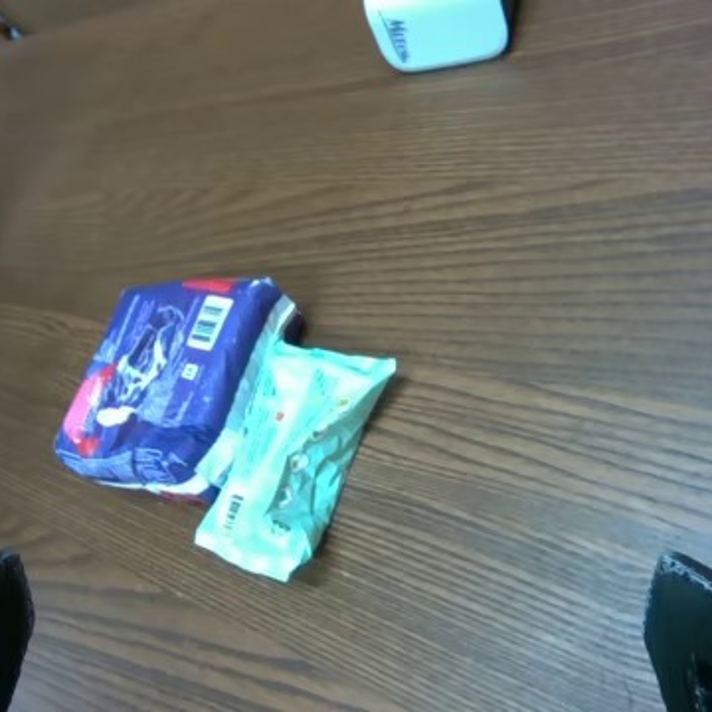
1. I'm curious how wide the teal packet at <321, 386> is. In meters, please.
0.059 meters
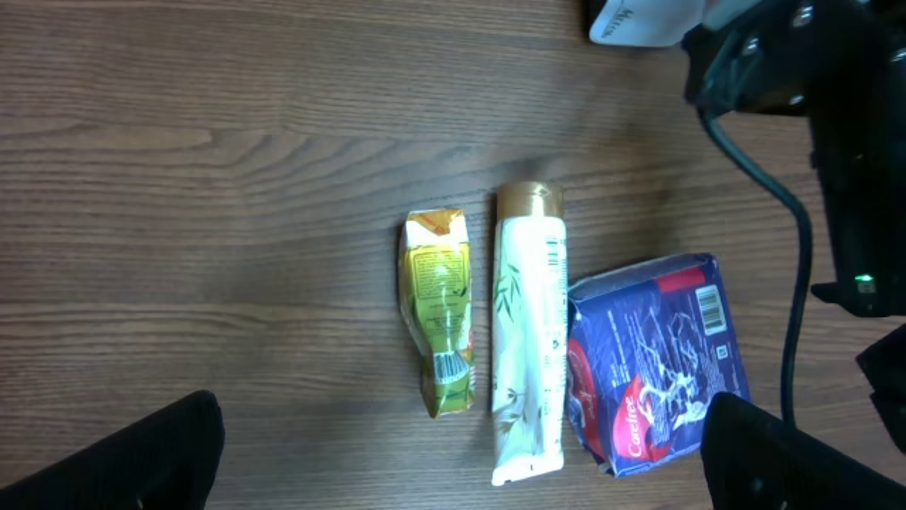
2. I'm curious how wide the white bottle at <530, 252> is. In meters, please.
0.051 meters
